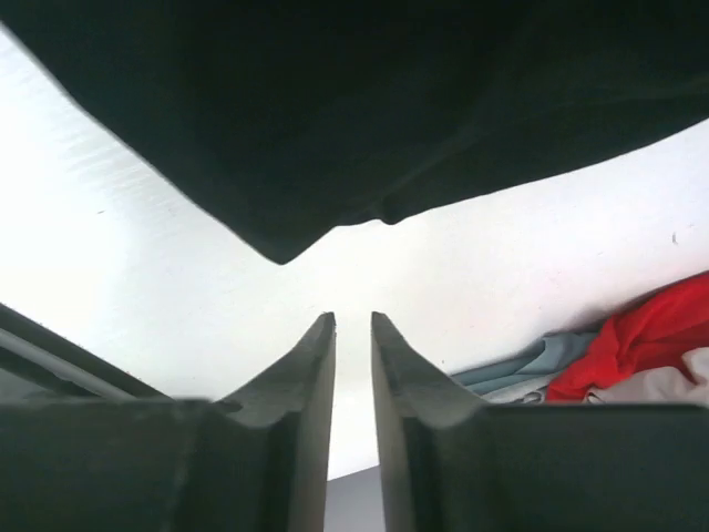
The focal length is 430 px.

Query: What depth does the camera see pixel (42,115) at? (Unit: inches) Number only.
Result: 5.5
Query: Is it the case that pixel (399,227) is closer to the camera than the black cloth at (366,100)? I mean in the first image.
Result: no
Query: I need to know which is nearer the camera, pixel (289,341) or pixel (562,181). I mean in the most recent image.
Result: pixel (562,181)
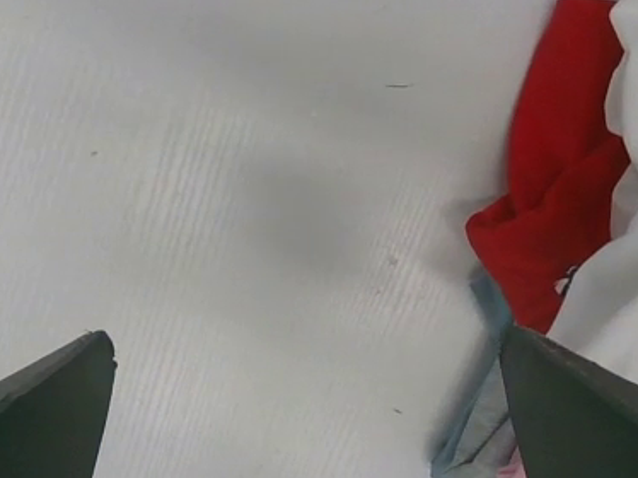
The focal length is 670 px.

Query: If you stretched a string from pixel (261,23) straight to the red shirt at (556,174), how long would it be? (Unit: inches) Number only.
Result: 6.6
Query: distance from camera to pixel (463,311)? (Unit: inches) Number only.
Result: 14.2
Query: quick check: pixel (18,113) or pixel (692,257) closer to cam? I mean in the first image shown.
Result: pixel (18,113)
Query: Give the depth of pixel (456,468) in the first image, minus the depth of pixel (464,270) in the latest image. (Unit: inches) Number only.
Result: -12.7
